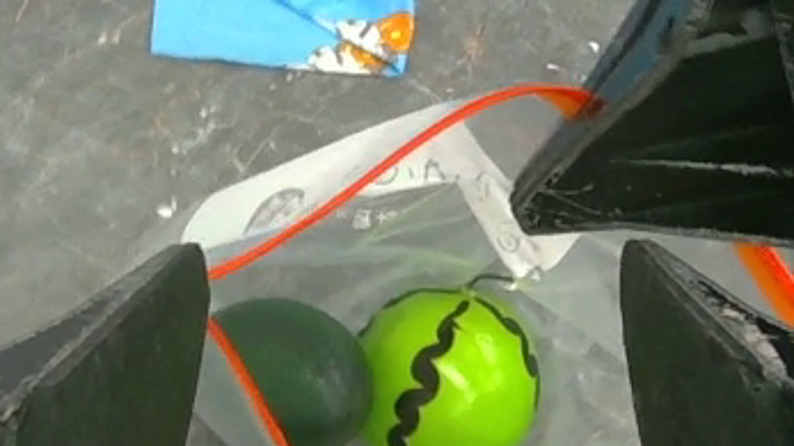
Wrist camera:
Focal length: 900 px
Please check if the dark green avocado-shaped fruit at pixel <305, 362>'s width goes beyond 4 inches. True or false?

false

